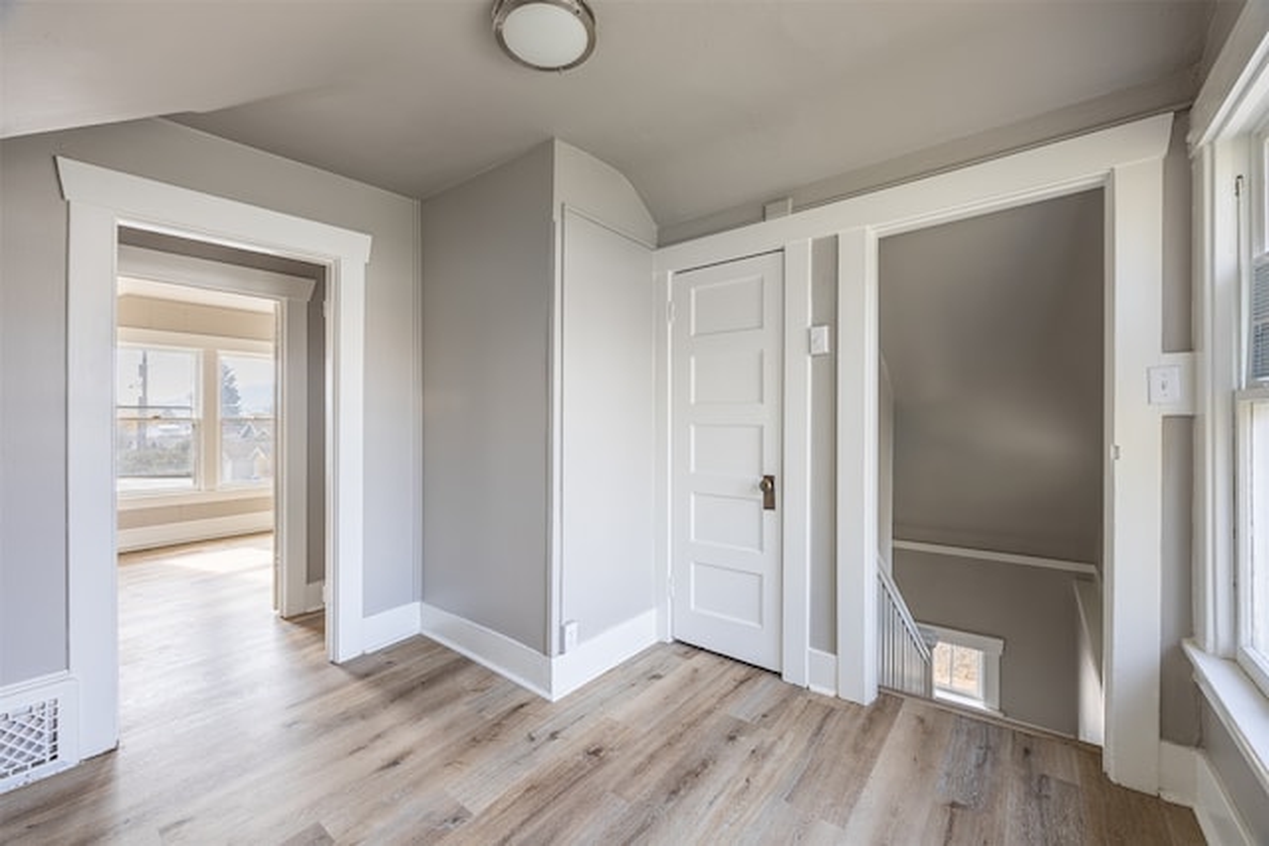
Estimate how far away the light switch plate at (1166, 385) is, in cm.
163.8
